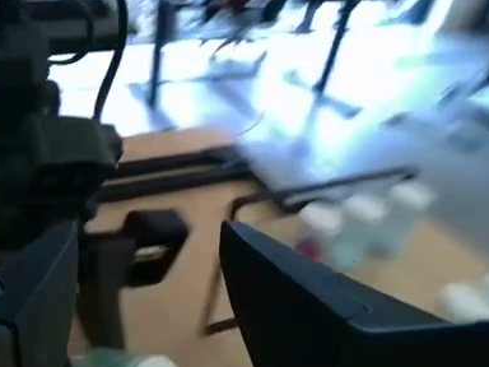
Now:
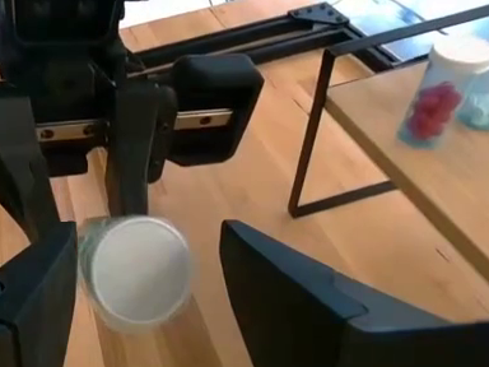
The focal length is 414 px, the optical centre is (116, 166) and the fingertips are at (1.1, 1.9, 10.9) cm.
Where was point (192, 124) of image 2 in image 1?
[141, 258]
